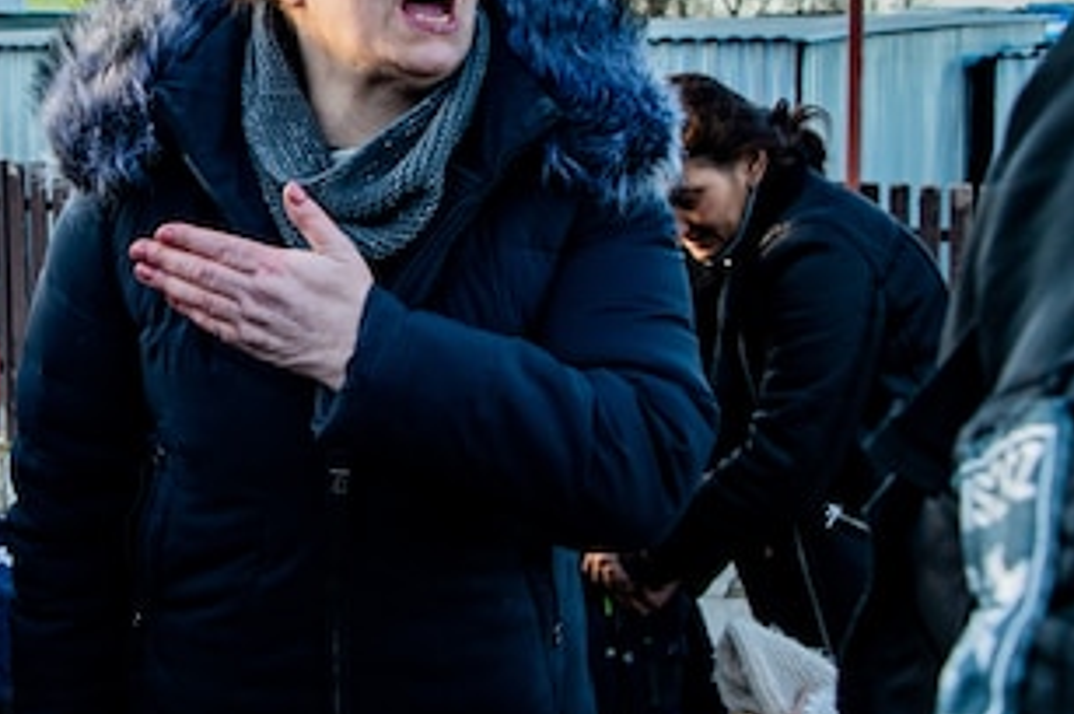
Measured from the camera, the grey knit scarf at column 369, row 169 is 1.84 m away.
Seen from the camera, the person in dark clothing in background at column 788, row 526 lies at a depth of 2.54 m.
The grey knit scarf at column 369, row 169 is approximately 0.25 m in width.
